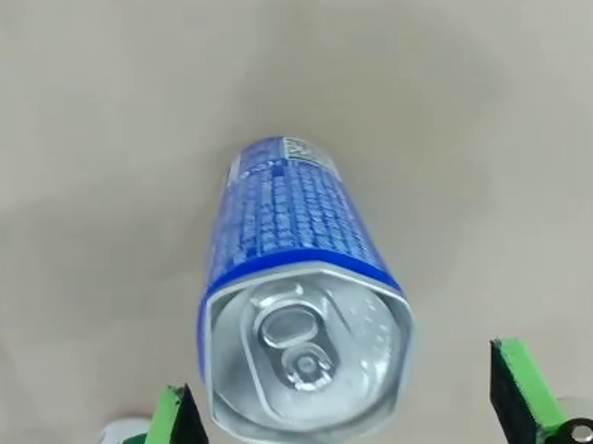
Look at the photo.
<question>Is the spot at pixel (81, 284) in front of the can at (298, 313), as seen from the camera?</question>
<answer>no</answer>
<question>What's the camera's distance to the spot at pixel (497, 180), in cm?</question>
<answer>approximately 24.6 centimetres</answer>
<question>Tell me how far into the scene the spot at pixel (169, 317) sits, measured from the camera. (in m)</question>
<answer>approximately 0.260 metres</answer>
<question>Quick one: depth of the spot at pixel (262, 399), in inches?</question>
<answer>approximately 4.6 inches</answer>
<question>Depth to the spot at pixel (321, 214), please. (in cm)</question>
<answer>approximately 13.7 centimetres</answer>
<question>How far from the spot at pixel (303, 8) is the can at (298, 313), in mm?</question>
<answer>approximately 149 millimetres</answer>
